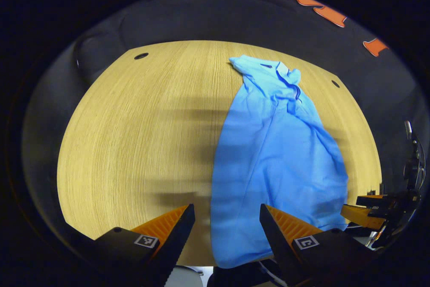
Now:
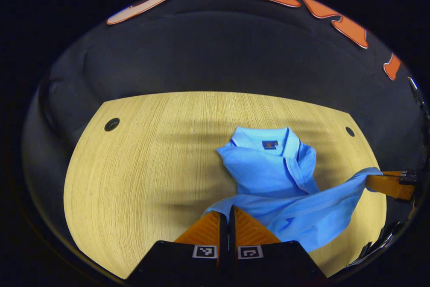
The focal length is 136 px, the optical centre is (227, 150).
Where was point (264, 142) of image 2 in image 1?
[261, 64]
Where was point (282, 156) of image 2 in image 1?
[275, 70]
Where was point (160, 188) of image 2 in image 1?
[184, 78]
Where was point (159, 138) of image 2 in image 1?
[184, 59]
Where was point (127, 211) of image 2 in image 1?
[148, 94]
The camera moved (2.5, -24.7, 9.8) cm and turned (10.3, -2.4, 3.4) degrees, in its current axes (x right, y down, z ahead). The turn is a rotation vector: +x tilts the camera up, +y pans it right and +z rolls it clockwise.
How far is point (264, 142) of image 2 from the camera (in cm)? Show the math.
In image 1: (261, 64)
Lens distortion: too large to triangulate
Depth by eye ≈ 32.4 cm
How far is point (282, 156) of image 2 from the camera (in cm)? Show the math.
In image 1: (275, 70)
Lens distortion: too large to triangulate
Depth by eye ≈ 30.6 cm
